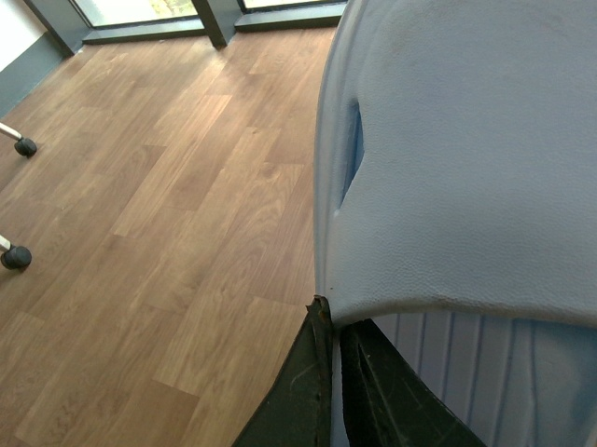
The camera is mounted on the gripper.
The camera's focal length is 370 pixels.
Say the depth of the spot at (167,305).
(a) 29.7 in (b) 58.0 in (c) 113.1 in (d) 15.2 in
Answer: (a) 29.7 in
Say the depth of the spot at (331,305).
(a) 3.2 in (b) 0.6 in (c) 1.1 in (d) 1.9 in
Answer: (a) 3.2 in
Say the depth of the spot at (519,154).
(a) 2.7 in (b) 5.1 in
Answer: (a) 2.7 in
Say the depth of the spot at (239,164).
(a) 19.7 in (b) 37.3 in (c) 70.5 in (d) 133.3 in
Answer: (b) 37.3 in
